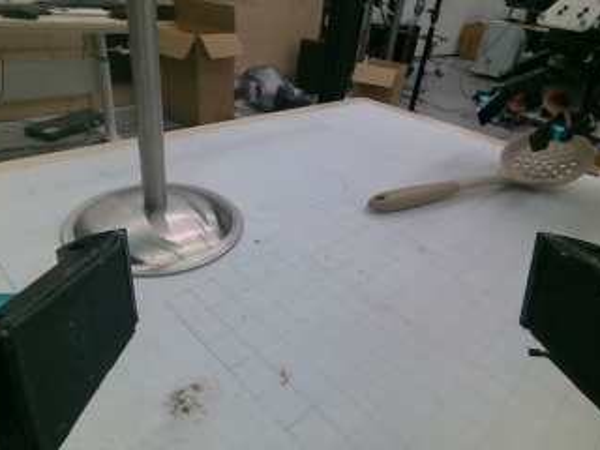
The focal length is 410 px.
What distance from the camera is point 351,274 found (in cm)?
32.2

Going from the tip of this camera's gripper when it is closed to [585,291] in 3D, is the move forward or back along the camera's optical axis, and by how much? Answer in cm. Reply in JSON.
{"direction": "back", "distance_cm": 3.8}

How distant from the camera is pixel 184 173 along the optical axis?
0.440 m

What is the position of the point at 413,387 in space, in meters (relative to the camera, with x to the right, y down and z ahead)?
(0.066, 0.094, 0.237)

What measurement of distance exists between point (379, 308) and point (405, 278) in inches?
1.86

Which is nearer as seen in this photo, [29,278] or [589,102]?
[29,278]

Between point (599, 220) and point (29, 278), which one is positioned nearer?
point (29, 278)

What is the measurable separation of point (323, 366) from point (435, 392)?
6.6 cm

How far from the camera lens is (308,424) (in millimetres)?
208

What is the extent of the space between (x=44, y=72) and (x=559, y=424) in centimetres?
205.4

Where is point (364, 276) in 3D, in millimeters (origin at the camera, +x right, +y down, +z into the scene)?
(50, 40, 321)

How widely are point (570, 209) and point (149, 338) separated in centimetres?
48.6

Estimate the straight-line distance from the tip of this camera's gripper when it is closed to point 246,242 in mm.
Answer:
235

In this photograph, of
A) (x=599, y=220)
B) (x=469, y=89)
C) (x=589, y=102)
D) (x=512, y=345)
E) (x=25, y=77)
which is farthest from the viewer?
(x=469, y=89)

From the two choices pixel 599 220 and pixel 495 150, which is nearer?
pixel 599 220

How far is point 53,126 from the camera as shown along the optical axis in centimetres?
205.7

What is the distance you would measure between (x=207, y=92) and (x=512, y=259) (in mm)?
2013

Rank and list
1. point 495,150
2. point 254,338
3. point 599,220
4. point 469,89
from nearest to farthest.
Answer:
point 254,338 < point 599,220 < point 495,150 < point 469,89

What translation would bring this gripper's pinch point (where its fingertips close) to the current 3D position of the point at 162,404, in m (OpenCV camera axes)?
(-0.078, 0.087, 0.094)

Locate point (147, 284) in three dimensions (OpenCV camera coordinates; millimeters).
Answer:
(-108, 42, 283)

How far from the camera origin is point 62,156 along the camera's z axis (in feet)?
1.495

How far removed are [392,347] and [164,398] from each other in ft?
0.461

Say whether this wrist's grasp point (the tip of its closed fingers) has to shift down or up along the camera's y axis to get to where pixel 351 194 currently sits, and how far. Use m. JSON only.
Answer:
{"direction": "up", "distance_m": 0.040}

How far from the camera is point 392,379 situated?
240 mm

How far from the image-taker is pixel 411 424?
0.216 m

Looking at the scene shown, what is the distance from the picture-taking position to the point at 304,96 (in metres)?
2.538

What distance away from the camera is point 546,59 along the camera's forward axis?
450 mm
